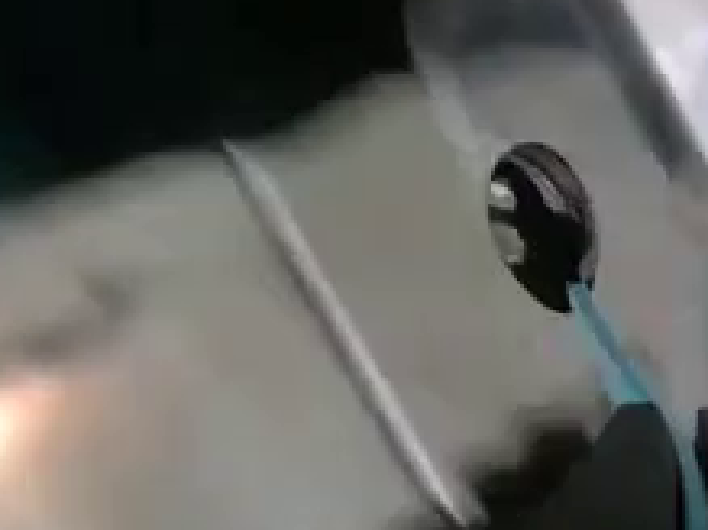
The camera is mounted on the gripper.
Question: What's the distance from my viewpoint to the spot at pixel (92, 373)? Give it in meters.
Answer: 2.21 m from the camera.

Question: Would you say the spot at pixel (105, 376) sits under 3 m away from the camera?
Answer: yes

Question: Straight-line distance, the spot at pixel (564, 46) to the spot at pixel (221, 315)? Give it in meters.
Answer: Around 1.81 m.

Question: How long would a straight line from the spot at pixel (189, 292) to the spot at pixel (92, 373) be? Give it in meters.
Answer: It's about 0.25 m.

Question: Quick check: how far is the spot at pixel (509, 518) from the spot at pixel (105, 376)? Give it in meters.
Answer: It comes to 1.78 m.

